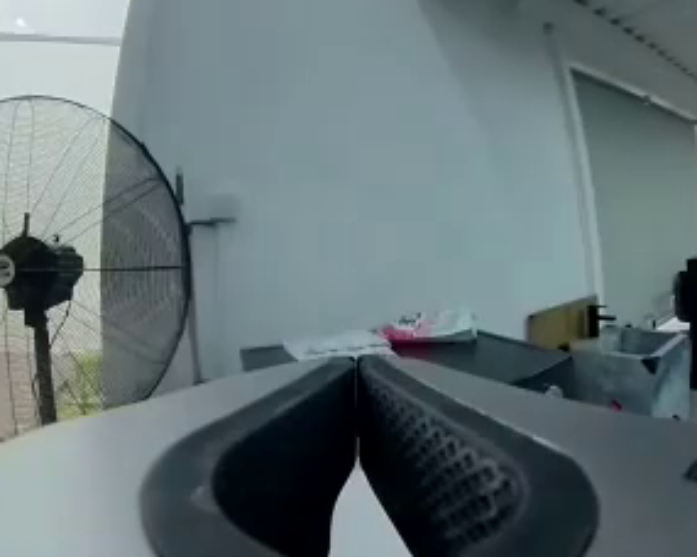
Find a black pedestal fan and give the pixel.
(35,269)
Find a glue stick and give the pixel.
not visible
